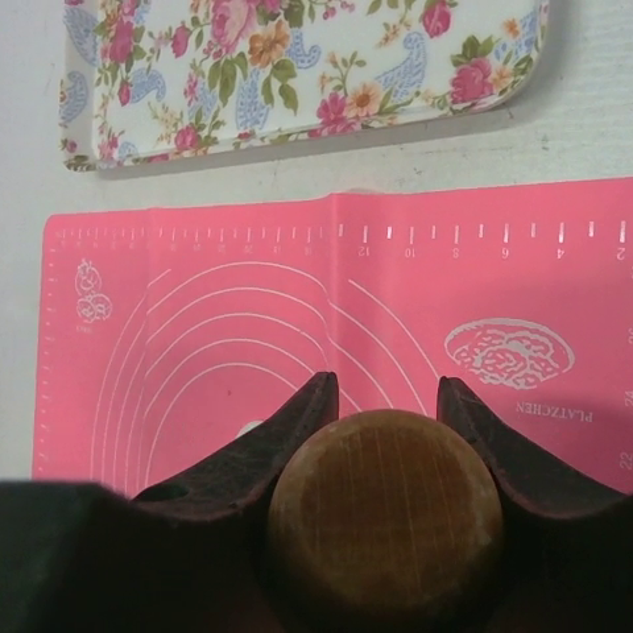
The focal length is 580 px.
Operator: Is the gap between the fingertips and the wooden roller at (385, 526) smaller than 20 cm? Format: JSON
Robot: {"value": true}
